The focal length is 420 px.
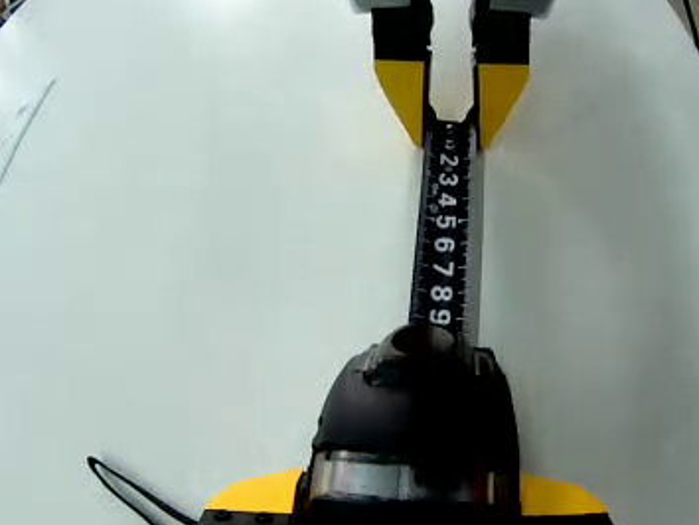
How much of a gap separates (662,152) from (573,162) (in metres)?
0.056

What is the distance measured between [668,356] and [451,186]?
117mm

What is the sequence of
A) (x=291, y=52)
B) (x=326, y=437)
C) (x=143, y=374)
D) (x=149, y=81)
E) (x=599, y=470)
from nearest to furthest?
(x=326, y=437) → (x=599, y=470) → (x=143, y=374) → (x=291, y=52) → (x=149, y=81)

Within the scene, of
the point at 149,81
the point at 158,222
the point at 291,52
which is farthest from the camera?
the point at 149,81

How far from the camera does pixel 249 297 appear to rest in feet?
0.577

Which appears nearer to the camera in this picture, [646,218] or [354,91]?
[646,218]

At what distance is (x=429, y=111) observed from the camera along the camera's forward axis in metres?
0.174

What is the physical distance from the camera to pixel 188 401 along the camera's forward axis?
163 mm

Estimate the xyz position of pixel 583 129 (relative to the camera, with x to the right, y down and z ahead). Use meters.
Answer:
(0.114, -0.070, 0.177)

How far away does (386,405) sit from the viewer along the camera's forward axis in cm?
7.6

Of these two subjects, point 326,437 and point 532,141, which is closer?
point 326,437

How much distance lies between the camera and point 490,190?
0.173 m

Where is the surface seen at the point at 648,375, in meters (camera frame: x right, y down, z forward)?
(0.116, 0.044, 0.128)

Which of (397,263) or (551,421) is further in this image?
(397,263)

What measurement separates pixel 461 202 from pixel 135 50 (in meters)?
0.315

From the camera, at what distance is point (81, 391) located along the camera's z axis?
177 mm

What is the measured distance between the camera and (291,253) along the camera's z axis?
0.180 metres

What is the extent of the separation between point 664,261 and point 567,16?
18.2 centimetres

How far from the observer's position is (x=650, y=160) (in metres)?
0.163

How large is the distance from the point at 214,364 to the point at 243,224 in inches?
2.56

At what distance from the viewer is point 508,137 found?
18.2cm

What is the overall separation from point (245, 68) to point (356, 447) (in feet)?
0.793

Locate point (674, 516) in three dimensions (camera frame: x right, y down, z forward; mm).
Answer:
(123, 100, 103)
